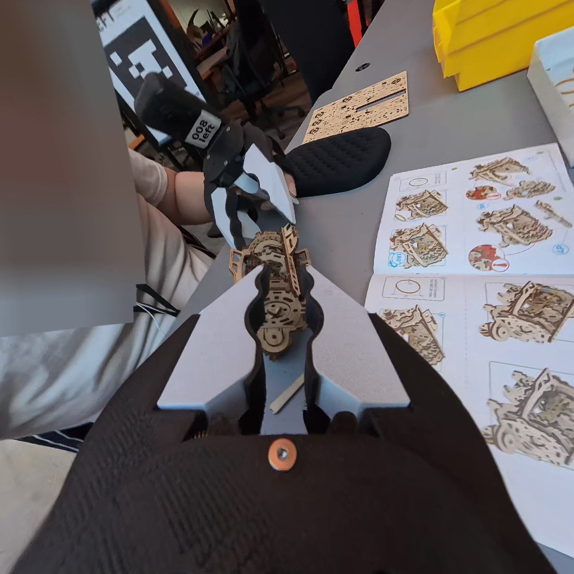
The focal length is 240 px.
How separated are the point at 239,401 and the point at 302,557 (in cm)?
3.7

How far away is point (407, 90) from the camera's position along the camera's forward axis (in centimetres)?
39.8

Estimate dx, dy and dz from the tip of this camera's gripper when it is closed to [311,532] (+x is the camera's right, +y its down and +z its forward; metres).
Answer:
(0.006, 0.054, -0.113)

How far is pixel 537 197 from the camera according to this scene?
7.74 inches

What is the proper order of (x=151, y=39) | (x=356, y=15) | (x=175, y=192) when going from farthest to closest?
(x=356, y=15) > (x=151, y=39) > (x=175, y=192)

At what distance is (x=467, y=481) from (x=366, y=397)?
2.4cm

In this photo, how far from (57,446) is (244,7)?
2818 mm

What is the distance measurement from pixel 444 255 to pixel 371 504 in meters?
0.210

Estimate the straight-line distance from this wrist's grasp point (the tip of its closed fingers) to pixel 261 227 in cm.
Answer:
22.4

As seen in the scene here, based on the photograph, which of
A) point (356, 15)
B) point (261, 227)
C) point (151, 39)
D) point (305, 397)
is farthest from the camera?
point (356, 15)

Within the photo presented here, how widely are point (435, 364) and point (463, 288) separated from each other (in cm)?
6.4

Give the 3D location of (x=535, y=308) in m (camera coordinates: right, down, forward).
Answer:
(0.161, 0.014, 0.156)

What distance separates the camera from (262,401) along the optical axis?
20.6 centimetres

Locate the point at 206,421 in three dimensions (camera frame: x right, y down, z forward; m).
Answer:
(-0.021, 0.035, 0.063)

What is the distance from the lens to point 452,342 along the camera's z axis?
0.549 ft

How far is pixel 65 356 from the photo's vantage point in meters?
0.264

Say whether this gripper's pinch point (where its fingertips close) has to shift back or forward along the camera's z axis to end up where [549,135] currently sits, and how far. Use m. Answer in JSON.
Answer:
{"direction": "forward", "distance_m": 0.080}

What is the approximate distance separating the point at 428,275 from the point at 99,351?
366mm

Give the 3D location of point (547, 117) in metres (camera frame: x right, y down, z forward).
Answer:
(0.263, -0.171, 0.243)

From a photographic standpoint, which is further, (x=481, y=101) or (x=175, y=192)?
(x=175, y=192)

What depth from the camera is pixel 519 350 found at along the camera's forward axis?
149 millimetres

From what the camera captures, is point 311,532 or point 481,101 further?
point 481,101

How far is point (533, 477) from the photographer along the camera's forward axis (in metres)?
0.123

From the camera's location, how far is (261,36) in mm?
2090

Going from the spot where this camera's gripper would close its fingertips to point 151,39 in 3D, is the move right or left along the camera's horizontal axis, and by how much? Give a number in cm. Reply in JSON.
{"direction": "left", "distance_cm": 34.5}

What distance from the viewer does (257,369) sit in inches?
2.89

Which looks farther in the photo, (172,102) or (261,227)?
(261,227)
